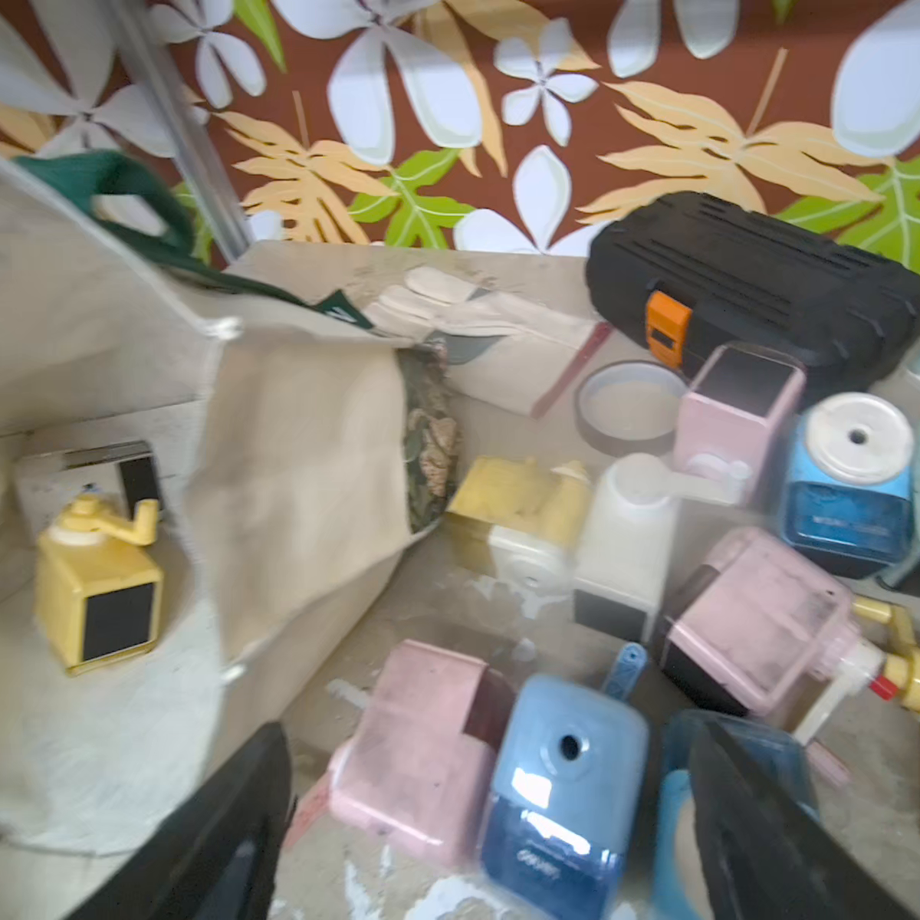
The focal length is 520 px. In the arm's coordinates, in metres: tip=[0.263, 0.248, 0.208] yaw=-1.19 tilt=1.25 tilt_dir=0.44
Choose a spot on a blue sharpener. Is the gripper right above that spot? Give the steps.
Blue sharpener: at (556, 790)
Where the gripper would land: (549, 878)
Gap right in the picture ≈ 0.006 m
Gap up in the picture ≈ 0.025 m
Picture right, in the arm's axes = (cos(yaw), sin(yaw)) = (cos(-1.19), sin(-1.19)) = (0.372, -0.928)
Picture up, in the arm's axes = (-sin(yaw), cos(yaw)) = (0.928, 0.372)
Move = gap right × picture right + gap up × picture up = 0.006 × (0.372, -0.928) + 0.025 × (0.928, 0.372) = (0.025, 0.004) m
New position = tip + move = (0.263, 0.248) + (0.025, 0.004) = (0.288, 0.252) m
Length of the move = √(0.025² + 0.004²) = 0.025 m
Lined up (within 0.02 m)? 0.025 ≥ 0.02, so no
